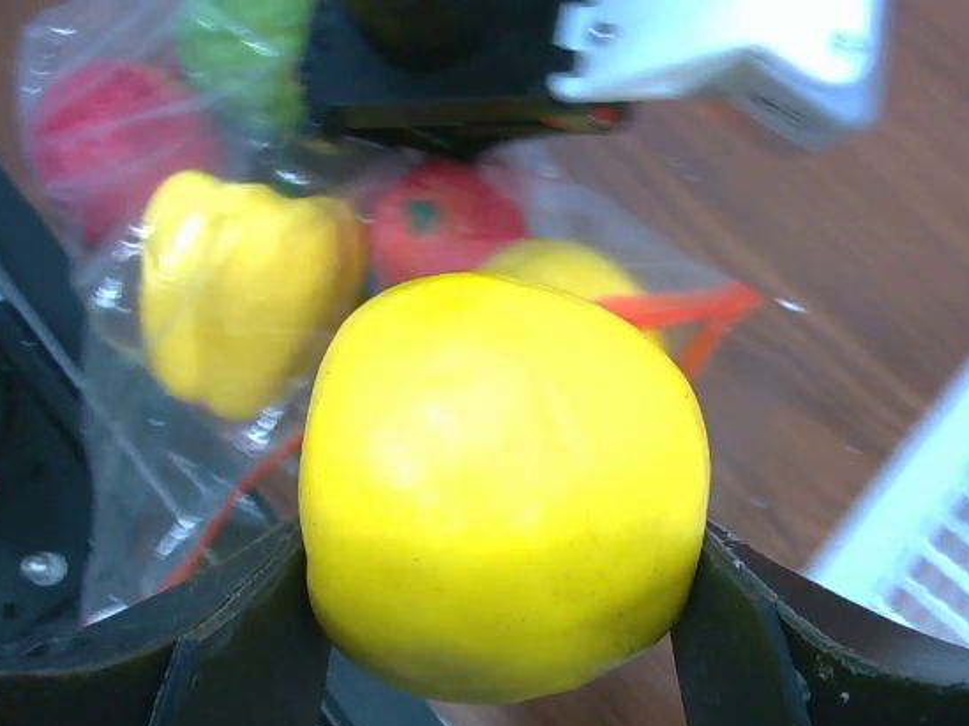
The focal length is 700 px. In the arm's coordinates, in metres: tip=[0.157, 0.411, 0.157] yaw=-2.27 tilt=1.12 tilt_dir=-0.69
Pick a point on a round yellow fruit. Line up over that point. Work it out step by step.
Round yellow fruit: pixel (505, 476)
Where the gripper would land: (503, 518)
Error right in the picture ≈ 0.002 m
Error up in the picture ≈ -0.001 m
Picture right, in the arm's axes = (cos(yaw), sin(yaw)) = (cos(-2.27), sin(-2.27)) = (-0.644, -0.765)
Picture up, in the arm's axes = (-sin(yaw), cos(yaw)) = (0.765, -0.644)
Move = error right · picture right + error up · picture up = 0.002 · (-0.644, -0.765) + (-0.001) · (0.765, -0.644) = (-0.002, -0.001) m
Goal = tip + move = (0.157, 0.411) + (-0.002, -0.001) = (0.155, 0.410) m
Length of the move = √((-0.002)² + (-0.001)²) = 0.002 m
Lined up before the move (within 0.02 m)? 0.002 < 0.02, so yes
